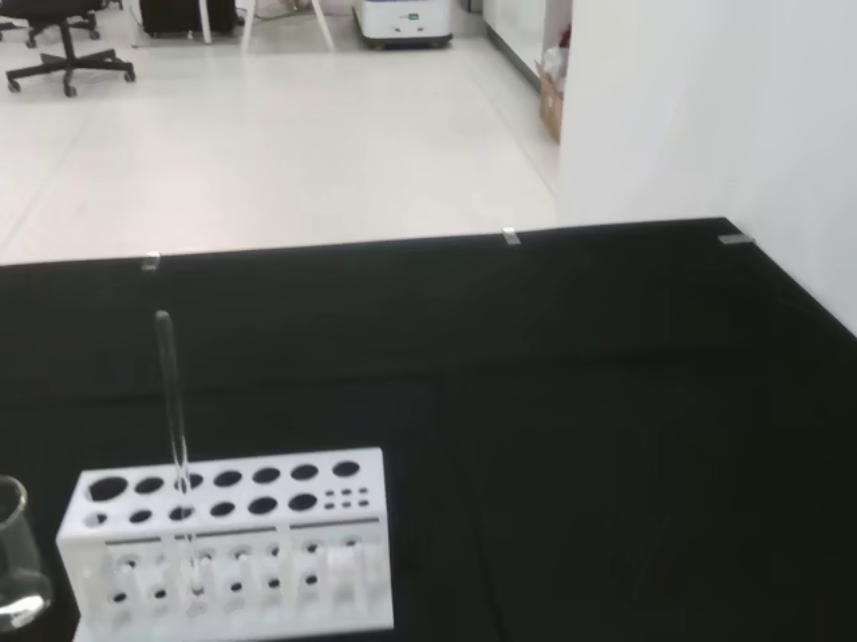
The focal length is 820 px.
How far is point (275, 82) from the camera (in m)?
4.487
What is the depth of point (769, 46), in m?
1.098
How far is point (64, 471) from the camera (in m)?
0.761
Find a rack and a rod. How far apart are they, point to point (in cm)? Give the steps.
Rack: pixel (229, 541), depth ~ 62.5 cm
Rod: pixel (174, 413), depth ~ 55.8 cm
Gap across the image ~ 10.6 cm
Depth gap = 62.5 - 55.8 = 6.7 cm
Distance = sqrt(gap across the image**2 + depth gap**2) = sqrt(10.6**2 + 6.7**2) = 12.5 cm
